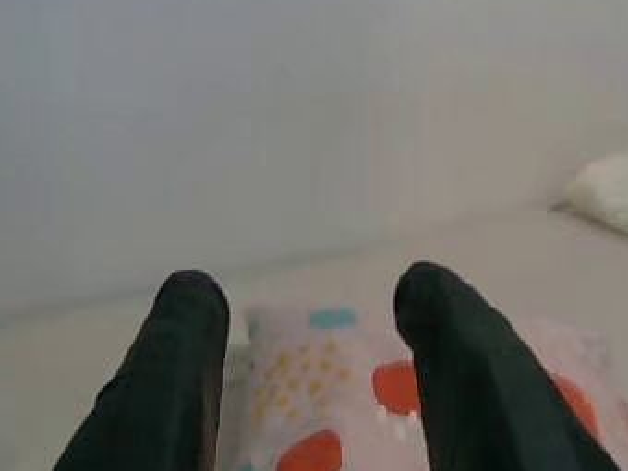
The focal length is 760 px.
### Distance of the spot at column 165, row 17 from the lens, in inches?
The camera is 35.0 in from the spot at column 165, row 17.

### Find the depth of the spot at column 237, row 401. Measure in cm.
About 80.9 cm from the camera.

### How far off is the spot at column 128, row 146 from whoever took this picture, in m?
Roughly 0.930 m from the viewpoint.

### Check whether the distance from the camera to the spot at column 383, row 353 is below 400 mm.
no

